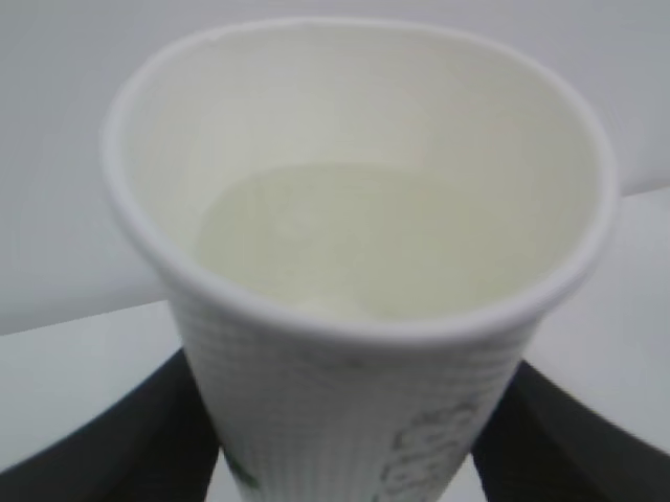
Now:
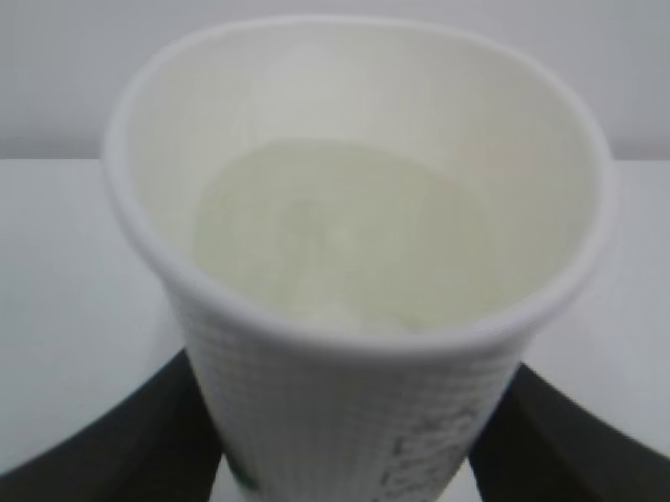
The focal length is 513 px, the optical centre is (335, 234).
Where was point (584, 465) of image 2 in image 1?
on the gripper
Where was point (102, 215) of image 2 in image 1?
out of view
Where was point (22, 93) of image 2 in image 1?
out of view
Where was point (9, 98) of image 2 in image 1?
out of view
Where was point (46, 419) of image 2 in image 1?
out of view
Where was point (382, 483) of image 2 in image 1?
moved
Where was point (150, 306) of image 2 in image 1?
out of view
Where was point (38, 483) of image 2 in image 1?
on the gripper
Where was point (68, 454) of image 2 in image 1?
on the gripper
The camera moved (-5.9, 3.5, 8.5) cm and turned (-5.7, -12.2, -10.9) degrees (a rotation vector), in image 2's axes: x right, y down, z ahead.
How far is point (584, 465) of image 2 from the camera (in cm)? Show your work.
Same point in image 1: it moves with the camera, so can't triangulate
Depth ≈ 6.8 cm
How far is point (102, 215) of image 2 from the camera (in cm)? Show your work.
Same point in image 1: out of view, so can't triangulate
Depth ≈ 23.9 cm
